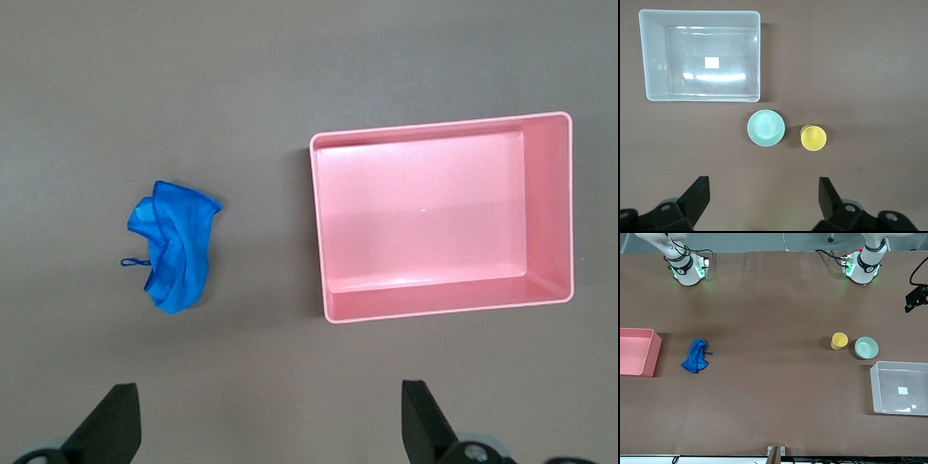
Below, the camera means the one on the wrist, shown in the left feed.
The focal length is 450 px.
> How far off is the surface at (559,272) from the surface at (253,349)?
449 mm.
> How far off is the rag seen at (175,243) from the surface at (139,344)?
181 mm.
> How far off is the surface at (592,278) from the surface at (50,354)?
843 mm.
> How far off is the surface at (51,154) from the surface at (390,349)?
584 mm.
